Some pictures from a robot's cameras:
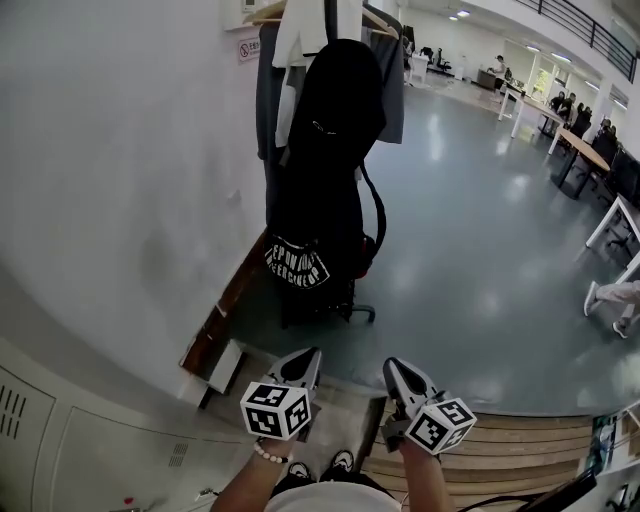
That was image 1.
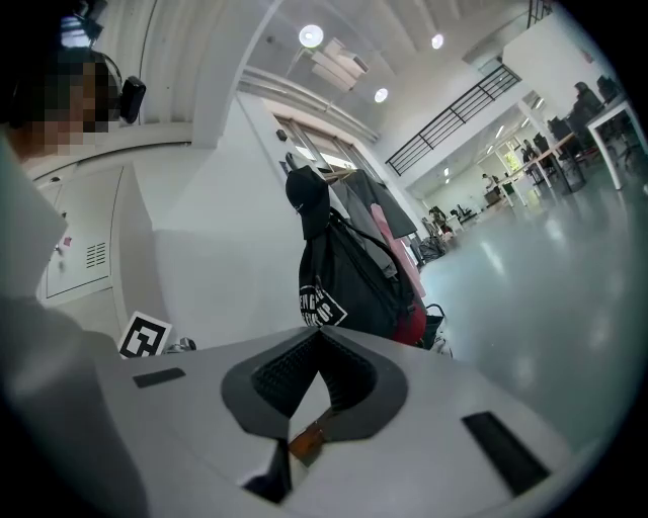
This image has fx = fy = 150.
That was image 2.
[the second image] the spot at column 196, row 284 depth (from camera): 65 cm
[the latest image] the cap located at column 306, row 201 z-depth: 45 cm
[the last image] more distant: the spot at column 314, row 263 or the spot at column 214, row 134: The spot at column 214, row 134
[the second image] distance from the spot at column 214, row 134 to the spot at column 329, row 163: 238 cm
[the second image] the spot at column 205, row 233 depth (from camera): 78 cm
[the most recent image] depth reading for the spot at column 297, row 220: 126 cm
